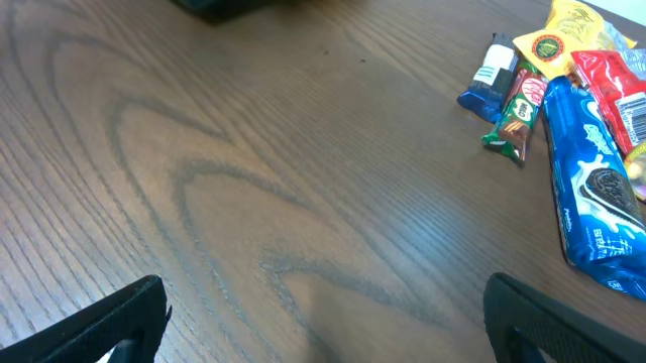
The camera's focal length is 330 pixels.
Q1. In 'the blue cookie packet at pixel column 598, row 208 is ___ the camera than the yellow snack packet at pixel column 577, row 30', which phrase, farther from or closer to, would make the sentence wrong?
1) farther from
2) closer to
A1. 1) farther from

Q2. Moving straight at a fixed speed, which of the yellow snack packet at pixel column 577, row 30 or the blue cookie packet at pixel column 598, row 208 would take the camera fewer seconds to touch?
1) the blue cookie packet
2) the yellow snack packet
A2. 1) the blue cookie packet

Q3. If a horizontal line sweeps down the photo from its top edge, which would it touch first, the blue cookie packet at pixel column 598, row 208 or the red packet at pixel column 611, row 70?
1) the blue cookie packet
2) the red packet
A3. 2) the red packet

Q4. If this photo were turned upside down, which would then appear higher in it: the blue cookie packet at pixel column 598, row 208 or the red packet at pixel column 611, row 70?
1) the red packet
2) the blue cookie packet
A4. 2) the blue cookie packet

